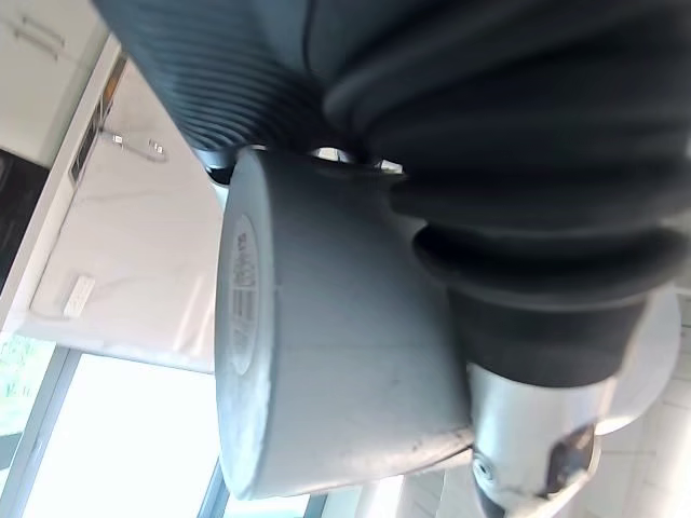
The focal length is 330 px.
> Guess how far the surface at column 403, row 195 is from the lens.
Estimated at 2.5 inches.
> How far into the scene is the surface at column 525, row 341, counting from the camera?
The depth is 2.3 inches.
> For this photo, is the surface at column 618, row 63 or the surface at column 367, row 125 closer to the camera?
It's the surface at column 618, row 63.
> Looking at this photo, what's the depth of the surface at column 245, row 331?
3.1 inches.
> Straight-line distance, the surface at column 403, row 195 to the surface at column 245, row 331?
Close to 1.9 inches.
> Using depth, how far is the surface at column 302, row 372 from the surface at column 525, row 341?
Best guess: 1.6 inches.
